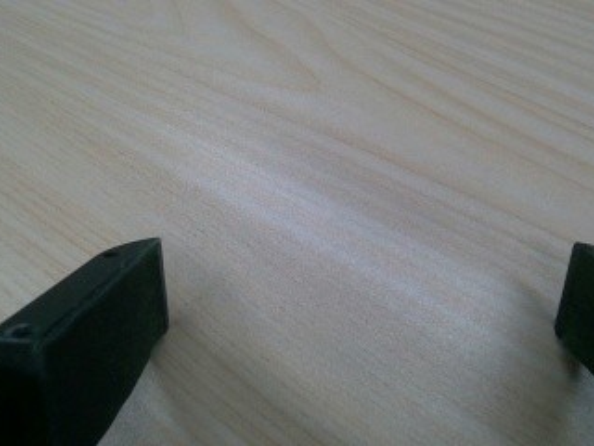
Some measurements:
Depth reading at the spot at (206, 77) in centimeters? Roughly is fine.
14 cm.
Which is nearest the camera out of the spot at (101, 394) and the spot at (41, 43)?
The spot at (101, 394).
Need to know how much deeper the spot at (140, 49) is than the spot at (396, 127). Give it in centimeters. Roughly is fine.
2 cm.
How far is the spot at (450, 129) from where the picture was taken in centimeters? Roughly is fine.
12 cm.
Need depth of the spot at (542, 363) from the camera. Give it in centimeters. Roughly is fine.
9 cm.
